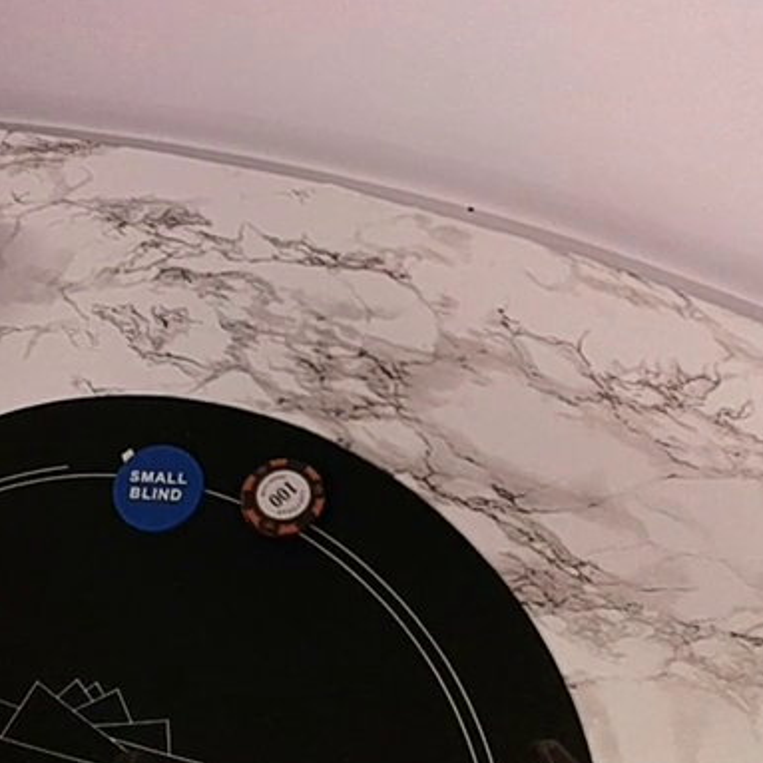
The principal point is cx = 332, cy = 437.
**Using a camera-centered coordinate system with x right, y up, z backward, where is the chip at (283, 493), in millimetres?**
(-23, -27, -333)

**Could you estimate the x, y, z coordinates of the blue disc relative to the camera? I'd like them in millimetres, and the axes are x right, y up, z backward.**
(-89, -26, -348)

